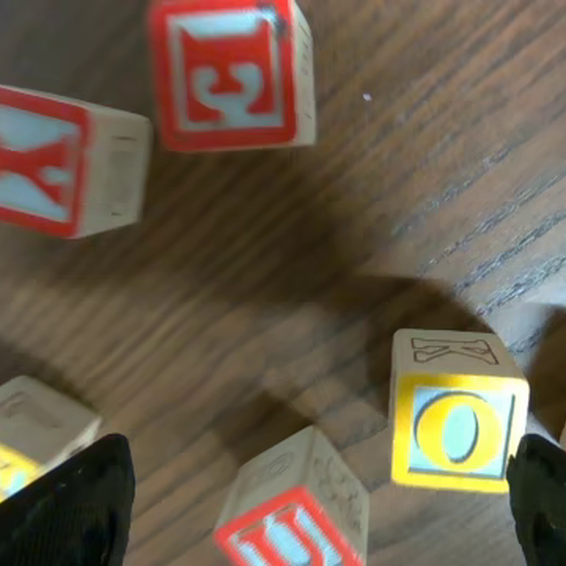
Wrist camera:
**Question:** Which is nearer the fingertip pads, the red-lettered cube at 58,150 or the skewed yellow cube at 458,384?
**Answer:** The skewed yellow cube.

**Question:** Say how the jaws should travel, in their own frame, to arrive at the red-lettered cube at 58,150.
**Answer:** Left by 2.2 inches, up by 1.9 inches, forward by 1.7 inches.

